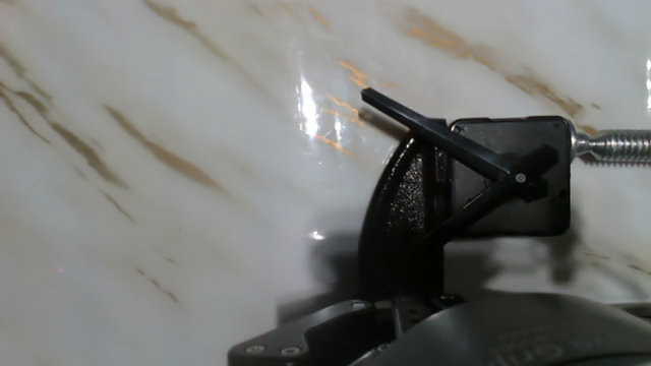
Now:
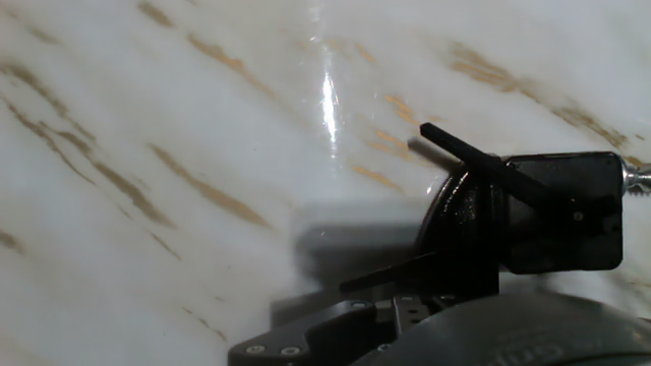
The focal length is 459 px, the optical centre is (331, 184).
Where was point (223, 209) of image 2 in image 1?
[176, 172]
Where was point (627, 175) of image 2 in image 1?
[576, 141]
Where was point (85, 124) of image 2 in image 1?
[42, 85]
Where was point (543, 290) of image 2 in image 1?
[494, 258]
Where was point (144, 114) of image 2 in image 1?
[100, 75]
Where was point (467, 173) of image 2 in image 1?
[412, 139]
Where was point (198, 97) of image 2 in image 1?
[153, 59]
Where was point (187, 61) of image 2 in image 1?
[143, 23]
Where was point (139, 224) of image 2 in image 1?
[93, 184]
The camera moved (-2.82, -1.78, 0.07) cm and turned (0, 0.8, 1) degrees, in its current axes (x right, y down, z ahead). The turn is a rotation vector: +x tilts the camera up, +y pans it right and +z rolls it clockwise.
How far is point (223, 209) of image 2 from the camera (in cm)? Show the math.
Match in image 1: (176, 172)
Lens distortion: small
With the camera's turn undone = (176, 172) rotated by (0, -0.8, -1) degrees = (169, 175)
Disparity in x = 169 - 223 = -54 px
Pixels from centre = 169 - 331 = -162 px
Depth = (focal length * move right - pixels from centre * move ahead) / disparity = (459 * (-2.82) - (-162) * 0.07) / (-54) = (-1294.38 - (-11.34)) / (-54) = -1283.04 / (-54) = 23.8 cm
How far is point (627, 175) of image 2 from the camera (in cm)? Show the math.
Match in image 1: (576, 141)
Lens distortion: small
With the camera's turn undone = (576, 141) rotated by (0, -0.8, -1) degrees = (567, 137)
Disparity in x = 567 - 627 = -60 px
Pixels from centre = 567 - 331 = 236 px
Depth = (focal length * move right - pixels from centre * move ahead) / disparity = (459 * (-2.82) - 236 * 0.07) / (-60) = (-1294.38 - 16.52) / (-60) = -1310.9 / (-60) = 21.8 cm
